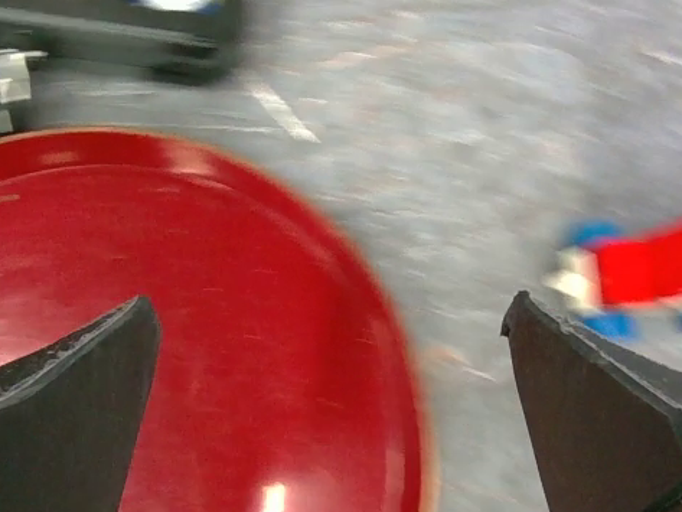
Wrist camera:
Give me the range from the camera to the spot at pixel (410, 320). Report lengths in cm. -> 32.6 centimeters.
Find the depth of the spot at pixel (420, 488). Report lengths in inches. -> Approximately 11.3 inches.
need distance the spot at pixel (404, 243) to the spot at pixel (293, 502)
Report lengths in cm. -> They're about 14.1 centimeters apart.
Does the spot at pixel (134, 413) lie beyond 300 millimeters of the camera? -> nope
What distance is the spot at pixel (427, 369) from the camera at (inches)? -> Approximately 12.7 inches.
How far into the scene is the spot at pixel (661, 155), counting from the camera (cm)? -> 37.5 centimeters, roughly.
